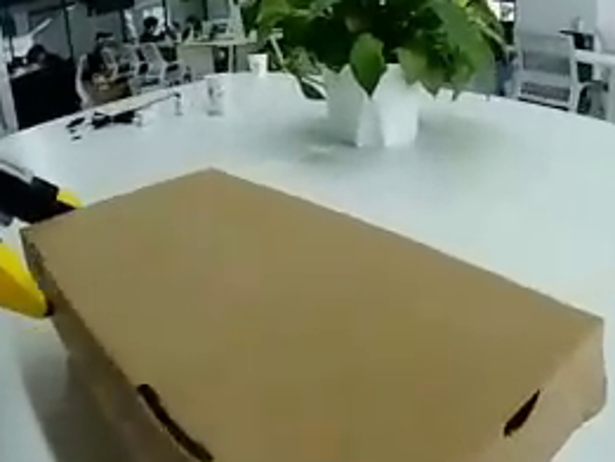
Prompt: the depth at the spot at [149, 27] (centimeters)? A rough figure will do. Just the number.
Response: 615

Prompt: Roughly how far is the spot at [276, 180] from the spot at [180, 375] in the actual scene (centimeters)? A rough figure will do. Just the number.
Response: 51

Prompt: how far away is the spot at [453, 232] from the camera in this shot
Report lengths in centimeters. A rough figure will do. Just the number.
Response: 46

Prompt: Need depth of the spot at [460, 213] from the camera. Report lengths in centimeters. A rough figure will do. Just the number.
Response: 50

